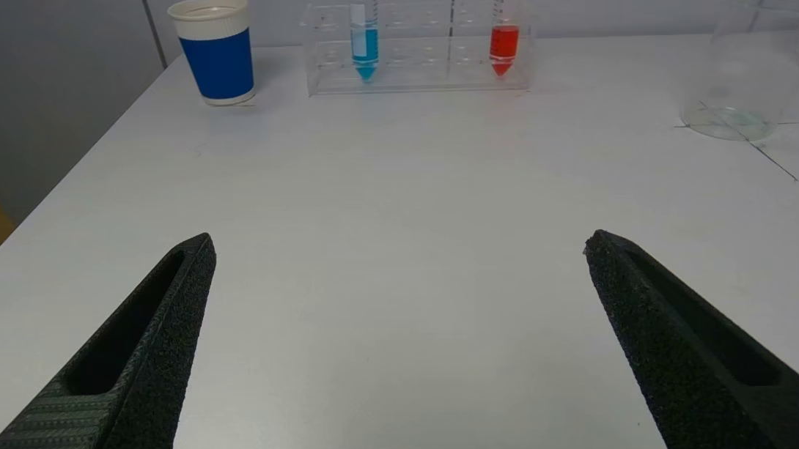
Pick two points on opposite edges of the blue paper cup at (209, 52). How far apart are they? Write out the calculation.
True size ≈ 6.5 cm
Edge pixels: (185, 54), (250, 49)
Apparent size = sqrt((250 - 185)^2 + (54 - 49)^2) = 65 px
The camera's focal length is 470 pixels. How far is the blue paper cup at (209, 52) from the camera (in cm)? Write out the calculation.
Distance = focal length * true size / apparent size = 470 * 6.5 / 65 = 47.0 cm
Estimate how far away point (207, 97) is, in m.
0.509
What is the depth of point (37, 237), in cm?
35.8
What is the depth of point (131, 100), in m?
0.777
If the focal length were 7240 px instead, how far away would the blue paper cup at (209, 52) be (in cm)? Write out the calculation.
Distance = focal length * true size / apparent size = 7240 * 6.5 / 65 = 724.0 cm
